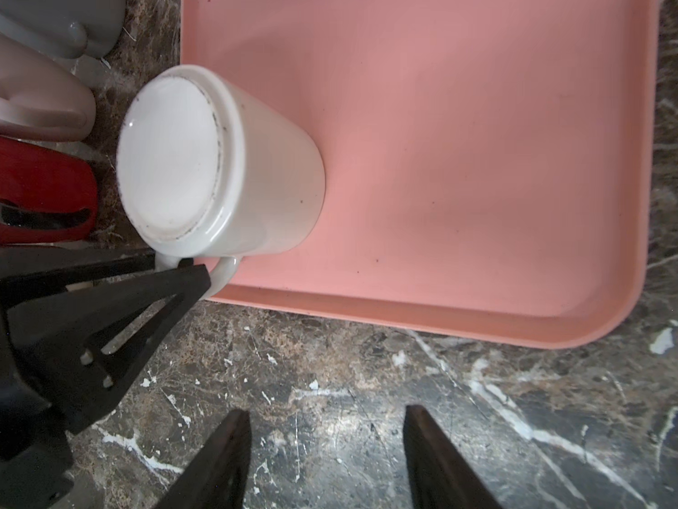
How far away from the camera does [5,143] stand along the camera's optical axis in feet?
0.782

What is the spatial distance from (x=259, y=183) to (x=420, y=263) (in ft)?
0.308

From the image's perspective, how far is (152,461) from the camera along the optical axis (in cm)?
27.3

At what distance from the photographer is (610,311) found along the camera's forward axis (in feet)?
0.427

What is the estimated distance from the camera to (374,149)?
7.04 inches

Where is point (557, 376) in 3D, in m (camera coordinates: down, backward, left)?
(0.054, -0.148, -0.103)

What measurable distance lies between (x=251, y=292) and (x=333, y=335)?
66 mm

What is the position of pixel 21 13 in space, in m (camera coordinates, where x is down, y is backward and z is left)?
(-0.172, -0.221, 0.243)

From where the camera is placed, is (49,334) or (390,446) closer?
(49,334)

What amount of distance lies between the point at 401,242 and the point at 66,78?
1.110 ft

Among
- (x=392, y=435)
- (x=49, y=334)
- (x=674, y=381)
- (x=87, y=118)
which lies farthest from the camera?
(x=87, y=118)

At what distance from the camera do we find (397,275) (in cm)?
17.5

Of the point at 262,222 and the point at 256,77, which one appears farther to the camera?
the point at 256,77

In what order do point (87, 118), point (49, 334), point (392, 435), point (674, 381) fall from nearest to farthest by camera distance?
point (49, 334) < point (674, 381) < point (392, 435) < point (87, 118)

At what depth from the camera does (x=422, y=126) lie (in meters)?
0.168

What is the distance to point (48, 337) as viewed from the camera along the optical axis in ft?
0.358

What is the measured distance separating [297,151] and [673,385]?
0.639 ft

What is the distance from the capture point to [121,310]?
133mm

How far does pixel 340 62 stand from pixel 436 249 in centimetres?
12.1

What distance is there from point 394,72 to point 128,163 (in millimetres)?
148

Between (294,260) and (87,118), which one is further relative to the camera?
(87,118)

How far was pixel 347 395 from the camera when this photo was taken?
0.193 meters

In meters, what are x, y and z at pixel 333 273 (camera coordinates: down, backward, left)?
(0.011, -0.192, 0.004)
